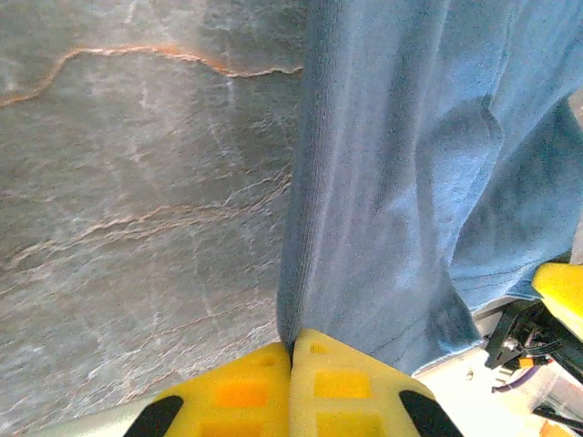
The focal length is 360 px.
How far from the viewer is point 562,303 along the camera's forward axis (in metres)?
0.187

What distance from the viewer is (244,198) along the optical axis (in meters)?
0.113

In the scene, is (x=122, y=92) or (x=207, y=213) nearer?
(x=122, y=92)

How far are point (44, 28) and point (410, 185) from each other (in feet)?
0.423

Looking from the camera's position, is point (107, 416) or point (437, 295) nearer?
point (107, 416)

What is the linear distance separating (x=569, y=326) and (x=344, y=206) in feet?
0.556

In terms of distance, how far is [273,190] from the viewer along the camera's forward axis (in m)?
0.118

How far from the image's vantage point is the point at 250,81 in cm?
9.8

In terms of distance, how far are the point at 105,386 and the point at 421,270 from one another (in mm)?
149

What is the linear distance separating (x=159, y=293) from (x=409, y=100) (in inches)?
4.32

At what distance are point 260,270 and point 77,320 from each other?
5.9cm

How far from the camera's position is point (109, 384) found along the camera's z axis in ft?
0.371

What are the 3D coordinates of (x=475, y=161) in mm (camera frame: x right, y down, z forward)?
(90, -27, 169)

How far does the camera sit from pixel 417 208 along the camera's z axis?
161 millimetres

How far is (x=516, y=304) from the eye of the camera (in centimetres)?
32.0

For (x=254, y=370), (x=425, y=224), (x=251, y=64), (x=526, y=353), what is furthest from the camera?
(x=526, y=353)

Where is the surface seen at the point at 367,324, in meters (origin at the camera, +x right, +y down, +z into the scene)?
(0.040, 0.053, 0.179)

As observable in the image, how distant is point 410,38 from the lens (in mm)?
121

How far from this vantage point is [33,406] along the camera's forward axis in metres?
0.101

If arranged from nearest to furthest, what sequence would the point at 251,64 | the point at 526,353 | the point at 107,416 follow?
the point at 251,64
the point at 107,416
the point at 526,353

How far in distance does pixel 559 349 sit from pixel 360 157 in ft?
1.132

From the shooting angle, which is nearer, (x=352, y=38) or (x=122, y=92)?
(x=122, y=92)

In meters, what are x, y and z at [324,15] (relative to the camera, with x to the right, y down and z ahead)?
(0.010, -0.056, 0.097)
